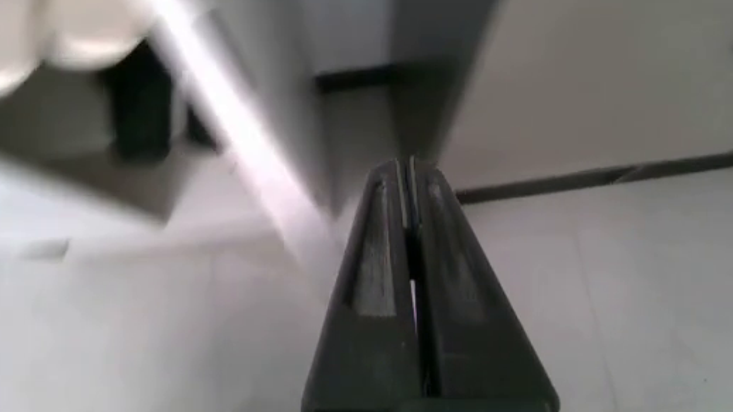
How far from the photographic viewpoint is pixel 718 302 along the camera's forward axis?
0.942 m

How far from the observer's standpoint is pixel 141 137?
61.3 cm

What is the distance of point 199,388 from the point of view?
3.174ft

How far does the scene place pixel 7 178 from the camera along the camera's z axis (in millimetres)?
524

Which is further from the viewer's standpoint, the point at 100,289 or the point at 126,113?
the point at 100,289

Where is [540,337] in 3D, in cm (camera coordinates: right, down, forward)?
(35.0, 26.6, 93.0)

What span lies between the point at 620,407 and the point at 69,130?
1077 mm

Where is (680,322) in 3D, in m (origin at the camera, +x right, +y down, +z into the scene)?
(0.642, 0.239, 0.937)

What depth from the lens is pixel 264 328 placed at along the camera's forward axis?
0.979 metres

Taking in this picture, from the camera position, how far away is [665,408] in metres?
0.917

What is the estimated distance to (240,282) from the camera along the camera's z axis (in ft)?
3.245

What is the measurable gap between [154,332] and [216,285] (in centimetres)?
15.9

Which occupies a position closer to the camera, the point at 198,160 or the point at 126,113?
the point at 126,113

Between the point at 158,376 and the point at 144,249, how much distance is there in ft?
0.876

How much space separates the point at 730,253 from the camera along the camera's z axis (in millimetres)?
956

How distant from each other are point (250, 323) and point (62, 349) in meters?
0.392

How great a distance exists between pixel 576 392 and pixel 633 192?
1.423ft

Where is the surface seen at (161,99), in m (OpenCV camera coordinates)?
(-0.273, -0.142, 0.615)

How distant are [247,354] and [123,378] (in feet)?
0.855

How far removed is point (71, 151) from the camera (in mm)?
611

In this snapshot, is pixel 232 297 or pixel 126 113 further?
pixel 232 297
